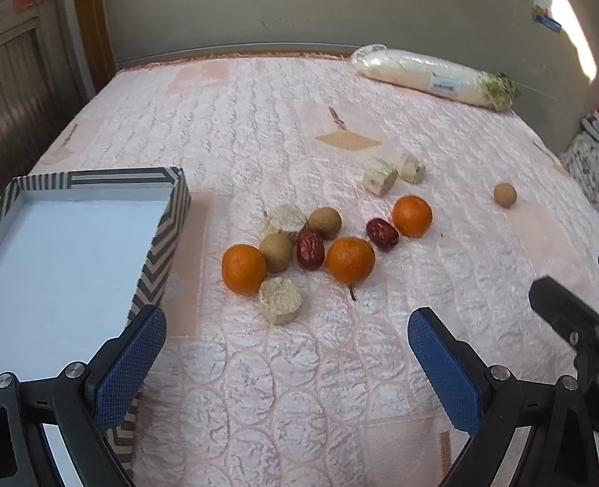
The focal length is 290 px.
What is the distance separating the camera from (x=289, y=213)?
8.55 inches

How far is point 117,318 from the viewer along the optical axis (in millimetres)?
169

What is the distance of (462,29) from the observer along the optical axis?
572 millimetres

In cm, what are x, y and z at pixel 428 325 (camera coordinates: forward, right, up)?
(9.4, 4.6, -2.9)

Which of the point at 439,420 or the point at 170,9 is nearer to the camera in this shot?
the point at 439,420

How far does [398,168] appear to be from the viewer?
279 mm

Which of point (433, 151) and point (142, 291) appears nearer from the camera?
point (142, 291)

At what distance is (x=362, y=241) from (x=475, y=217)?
0.492 feet

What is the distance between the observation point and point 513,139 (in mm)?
374

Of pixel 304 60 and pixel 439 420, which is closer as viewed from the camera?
pixel 439 420

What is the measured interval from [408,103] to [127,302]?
0.452 meters

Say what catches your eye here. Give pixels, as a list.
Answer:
- striped box (29, 263)

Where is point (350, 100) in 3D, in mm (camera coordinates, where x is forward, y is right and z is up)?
(389, 76, 208)

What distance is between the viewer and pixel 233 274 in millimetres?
173

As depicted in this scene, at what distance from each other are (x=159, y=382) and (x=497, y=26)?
3.545 ft

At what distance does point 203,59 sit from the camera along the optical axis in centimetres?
49.5

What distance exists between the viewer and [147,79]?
43.3 centimetres

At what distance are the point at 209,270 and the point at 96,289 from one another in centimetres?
9.1
